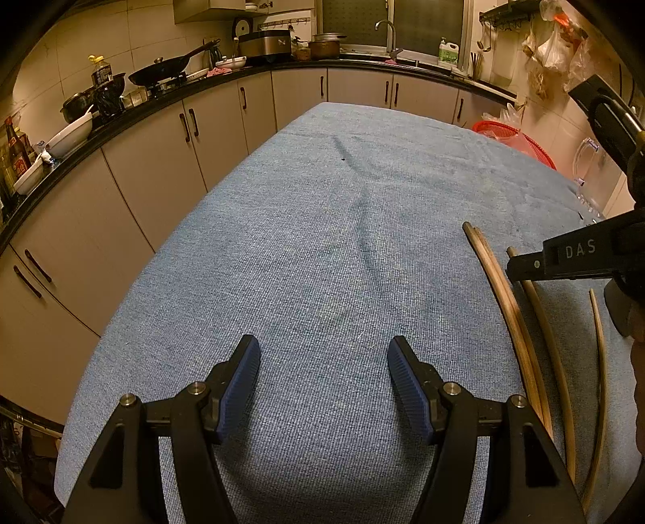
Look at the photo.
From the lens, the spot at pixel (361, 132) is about 0.309 metres away.
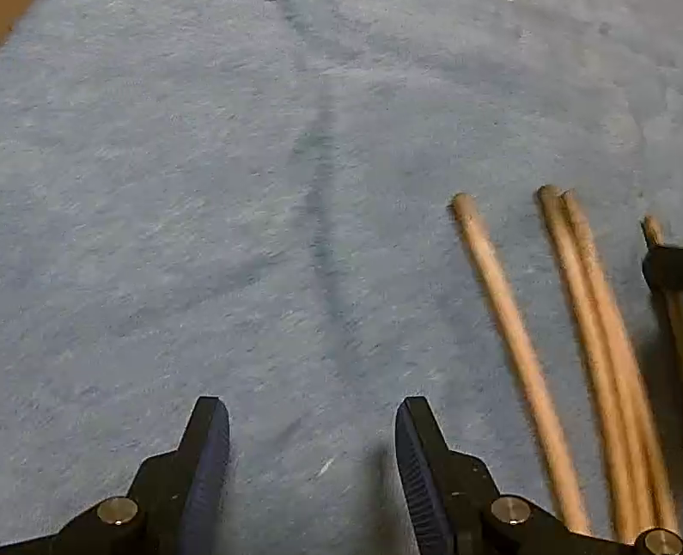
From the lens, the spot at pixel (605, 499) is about 0.164 metres away.
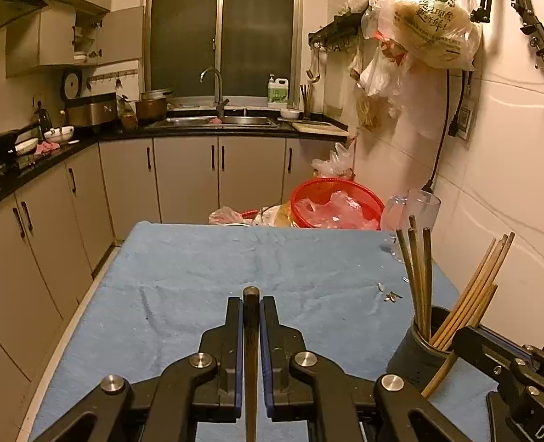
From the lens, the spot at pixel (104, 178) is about 1.488 metres away.
